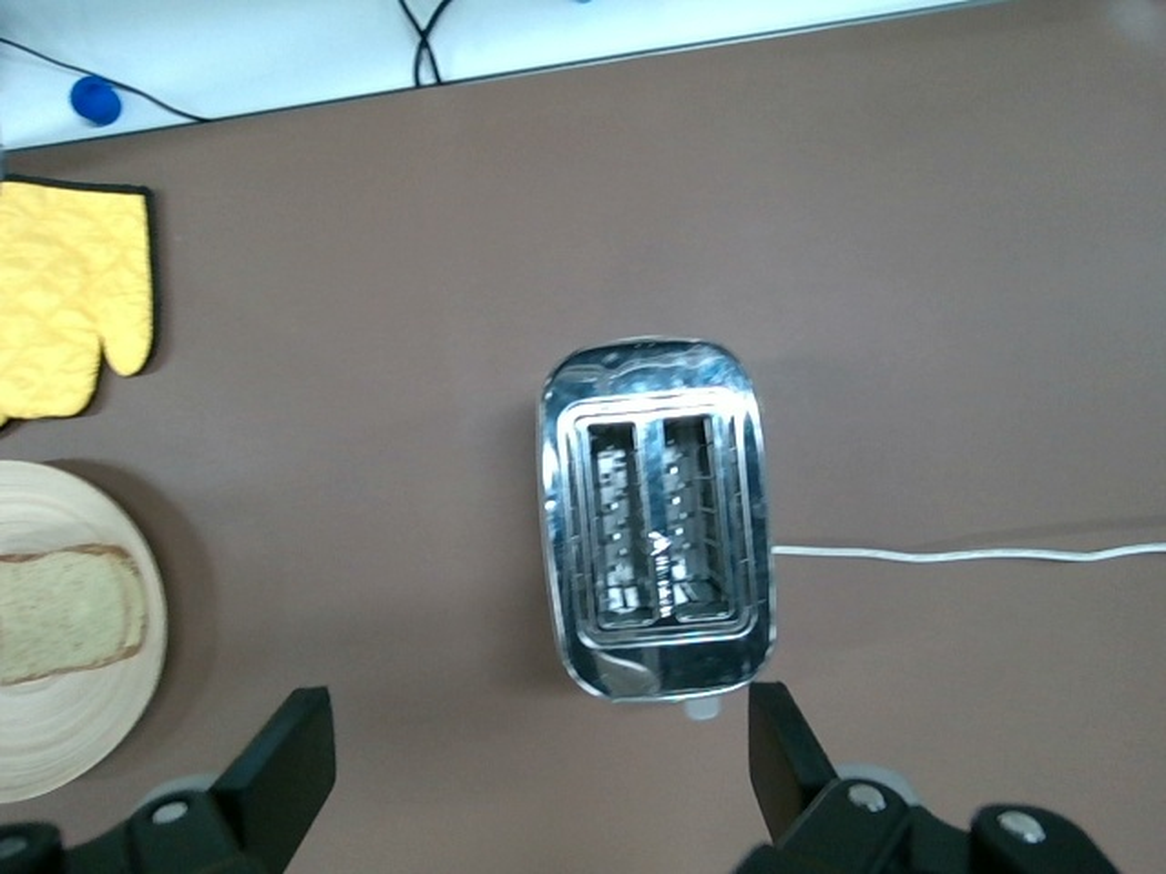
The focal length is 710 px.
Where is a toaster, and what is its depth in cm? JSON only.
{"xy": [656, 521], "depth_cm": 48.8}
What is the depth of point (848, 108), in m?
0.68
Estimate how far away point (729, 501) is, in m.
0.49
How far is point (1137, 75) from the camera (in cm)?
67.1
